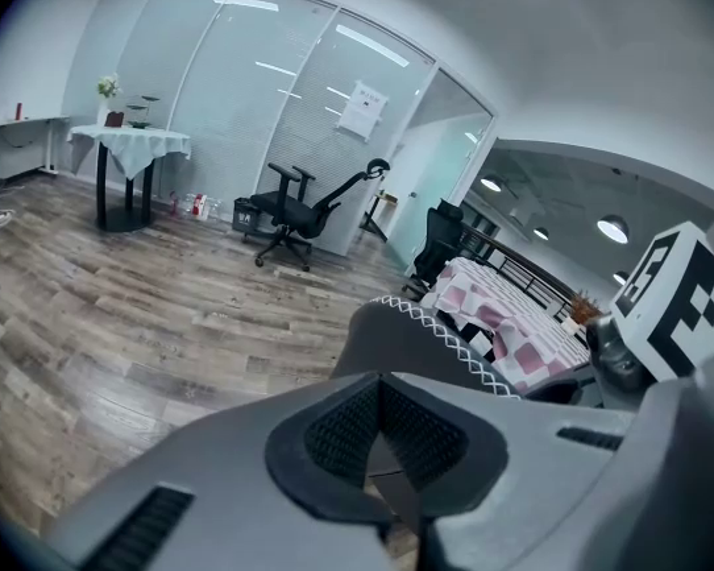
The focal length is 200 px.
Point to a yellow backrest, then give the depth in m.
This image doesn't seem to have a yellow backrest in it.
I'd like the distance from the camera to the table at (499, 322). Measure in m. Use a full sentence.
Measured from the camera, the table at (499, 322) is 0.51 m away.
